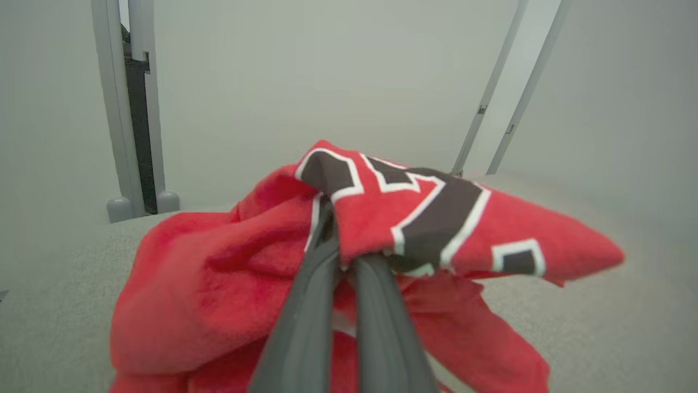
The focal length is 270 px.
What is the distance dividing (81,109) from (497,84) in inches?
46.09

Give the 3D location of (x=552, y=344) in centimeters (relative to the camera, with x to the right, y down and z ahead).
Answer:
(18.0, 12.8, 22.3)

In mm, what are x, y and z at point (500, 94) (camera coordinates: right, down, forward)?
(572, -377, 966)

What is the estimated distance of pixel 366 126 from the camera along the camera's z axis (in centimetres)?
76.1

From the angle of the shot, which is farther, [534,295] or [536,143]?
[536,143]

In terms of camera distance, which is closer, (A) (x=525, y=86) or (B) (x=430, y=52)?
(B) (x=430, y=52)

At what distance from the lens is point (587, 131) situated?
73.0cm

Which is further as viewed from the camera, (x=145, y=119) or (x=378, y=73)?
(x=378, y=73)

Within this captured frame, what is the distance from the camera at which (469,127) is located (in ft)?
3.534

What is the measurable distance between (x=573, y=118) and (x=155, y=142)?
106.7cm

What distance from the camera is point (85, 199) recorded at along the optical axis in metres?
0.458

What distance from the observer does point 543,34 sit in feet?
2.656

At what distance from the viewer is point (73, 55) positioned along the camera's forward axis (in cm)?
36.4

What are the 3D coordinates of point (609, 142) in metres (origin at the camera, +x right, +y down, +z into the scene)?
(0.714, -0.145, 0.687)

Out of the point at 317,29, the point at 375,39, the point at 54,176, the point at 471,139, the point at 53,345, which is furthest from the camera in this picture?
the point at 471,139

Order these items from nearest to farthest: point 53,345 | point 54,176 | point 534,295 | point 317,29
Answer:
point 53,345
point 534,295
point 54,176
point 317,29

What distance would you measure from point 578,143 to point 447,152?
42.4 cm

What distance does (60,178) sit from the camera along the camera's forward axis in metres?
0.422

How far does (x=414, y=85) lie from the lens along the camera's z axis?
78.5 cm

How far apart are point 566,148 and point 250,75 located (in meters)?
0.898

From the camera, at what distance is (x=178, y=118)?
487mm

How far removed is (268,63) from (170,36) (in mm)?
167

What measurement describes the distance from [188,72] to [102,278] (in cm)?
38.4
